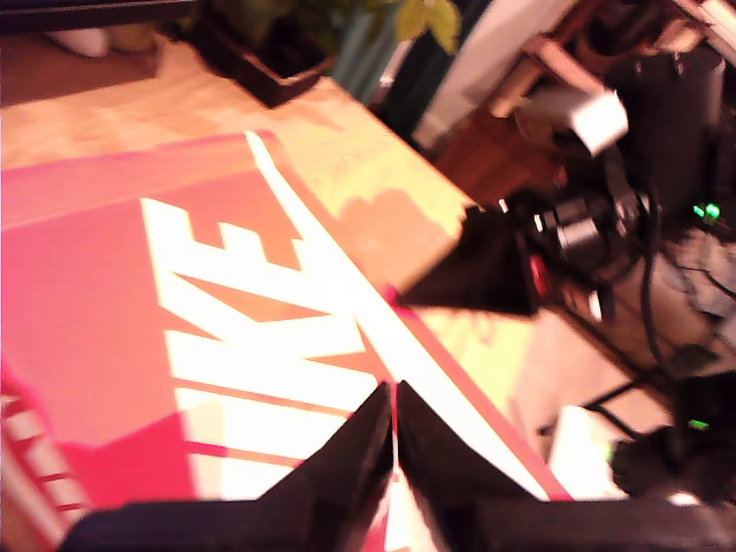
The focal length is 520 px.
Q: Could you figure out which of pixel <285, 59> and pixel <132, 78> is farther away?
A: pixel <285, 59>
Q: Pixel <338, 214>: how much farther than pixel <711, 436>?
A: 13.4 cm
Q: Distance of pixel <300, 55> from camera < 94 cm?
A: yes
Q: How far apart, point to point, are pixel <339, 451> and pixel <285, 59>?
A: 64.9 cm
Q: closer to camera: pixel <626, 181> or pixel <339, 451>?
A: pixel <339, 451>
